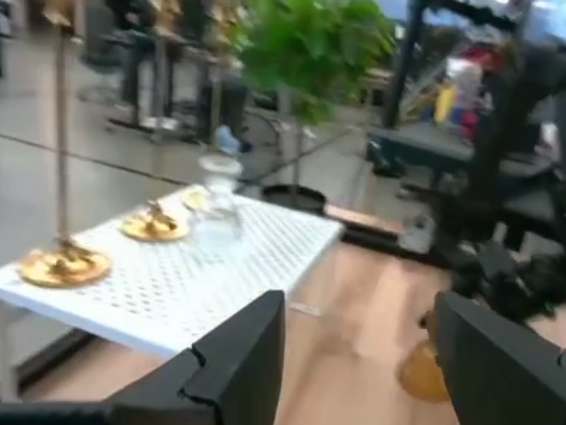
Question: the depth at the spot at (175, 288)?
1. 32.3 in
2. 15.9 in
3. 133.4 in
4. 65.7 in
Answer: 2

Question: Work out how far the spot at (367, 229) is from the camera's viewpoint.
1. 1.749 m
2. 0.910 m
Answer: 2

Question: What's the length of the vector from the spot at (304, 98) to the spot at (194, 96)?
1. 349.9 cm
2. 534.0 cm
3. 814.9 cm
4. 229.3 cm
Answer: 1

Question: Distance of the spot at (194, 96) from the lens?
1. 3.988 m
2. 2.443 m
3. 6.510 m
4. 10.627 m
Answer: 1

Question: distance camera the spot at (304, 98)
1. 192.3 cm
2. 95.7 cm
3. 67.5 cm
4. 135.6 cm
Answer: 3

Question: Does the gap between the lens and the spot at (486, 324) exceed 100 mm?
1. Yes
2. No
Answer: 2

